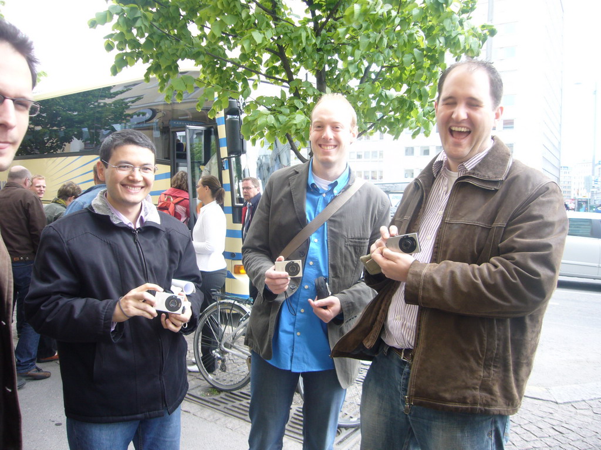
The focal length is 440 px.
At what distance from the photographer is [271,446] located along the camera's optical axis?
225cm

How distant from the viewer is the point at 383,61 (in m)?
3.17

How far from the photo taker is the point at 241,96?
3.73 m

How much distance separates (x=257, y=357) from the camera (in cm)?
232

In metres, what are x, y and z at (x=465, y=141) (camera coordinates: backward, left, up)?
(-1.69, -0.64, 0.32)

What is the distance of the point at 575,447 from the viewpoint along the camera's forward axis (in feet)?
11.4

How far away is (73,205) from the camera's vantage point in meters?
3.98

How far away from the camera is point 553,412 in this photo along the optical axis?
4.16 metres

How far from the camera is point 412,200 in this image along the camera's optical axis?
1.96 metres

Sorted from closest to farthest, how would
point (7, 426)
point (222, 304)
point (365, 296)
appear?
point (7, 426) → point (365, 296) → point (222, 304)

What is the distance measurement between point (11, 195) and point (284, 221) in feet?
13.1

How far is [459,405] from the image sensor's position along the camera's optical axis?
1.49 m

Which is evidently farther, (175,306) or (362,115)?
(362,115)

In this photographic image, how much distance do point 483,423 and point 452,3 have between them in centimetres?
278

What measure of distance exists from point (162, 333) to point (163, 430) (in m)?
0.46

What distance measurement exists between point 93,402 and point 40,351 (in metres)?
4.17

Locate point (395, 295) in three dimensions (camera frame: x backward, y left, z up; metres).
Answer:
(-1.86, -0.40, -0.30)

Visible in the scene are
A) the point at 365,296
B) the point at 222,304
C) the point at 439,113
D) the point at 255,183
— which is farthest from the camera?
the point at 255,183

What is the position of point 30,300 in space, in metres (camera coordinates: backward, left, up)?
(-1.86, 1.14, -0.32)

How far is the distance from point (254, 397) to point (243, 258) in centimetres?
74

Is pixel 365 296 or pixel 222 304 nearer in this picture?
pixel 365 296

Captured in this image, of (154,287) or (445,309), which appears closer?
(445,309)

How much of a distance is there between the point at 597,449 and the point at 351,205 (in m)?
3.03
